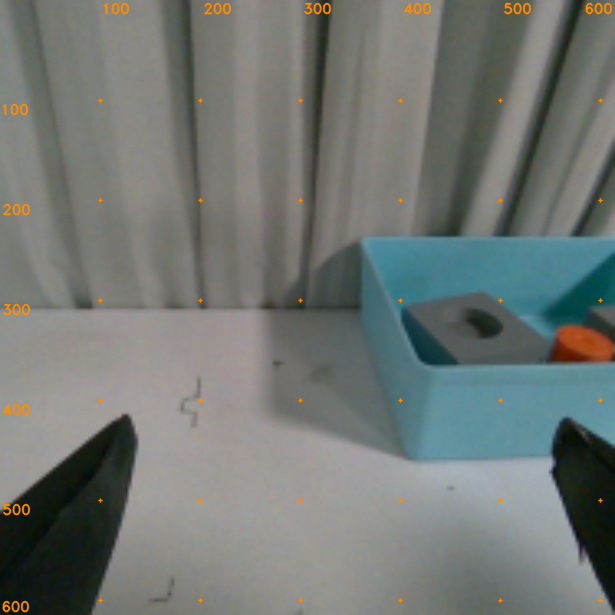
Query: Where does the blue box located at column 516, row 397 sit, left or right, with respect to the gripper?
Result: I'm going with right.
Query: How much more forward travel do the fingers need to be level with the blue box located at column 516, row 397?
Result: 220mm along the approach axis.
